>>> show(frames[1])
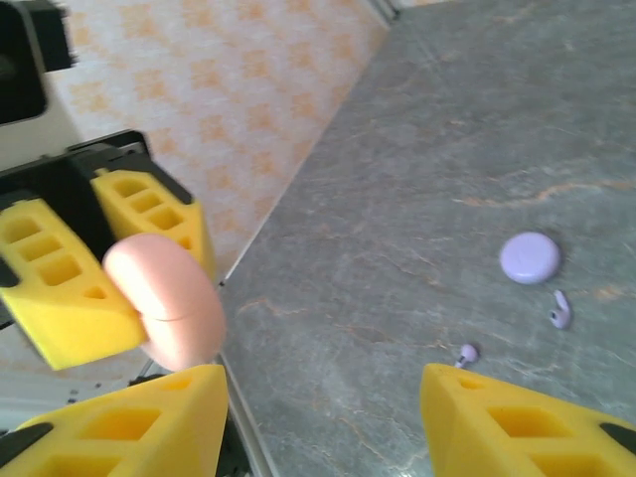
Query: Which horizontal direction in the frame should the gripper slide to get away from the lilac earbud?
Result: left
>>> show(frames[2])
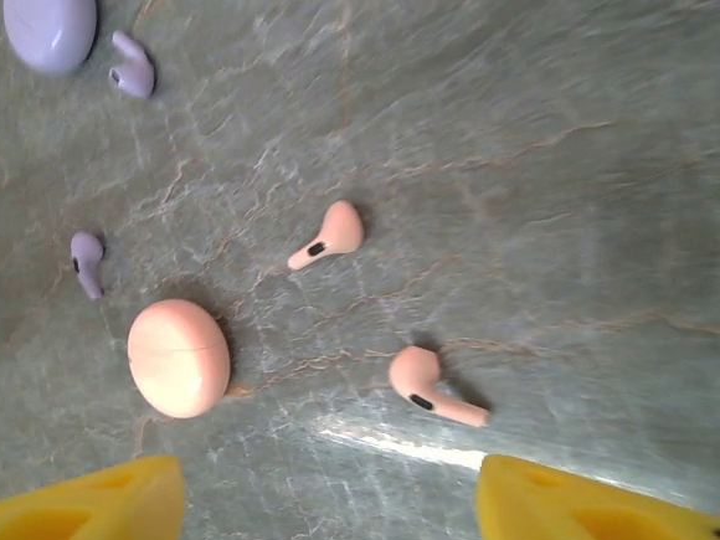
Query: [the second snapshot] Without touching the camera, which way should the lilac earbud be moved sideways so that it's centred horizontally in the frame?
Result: right
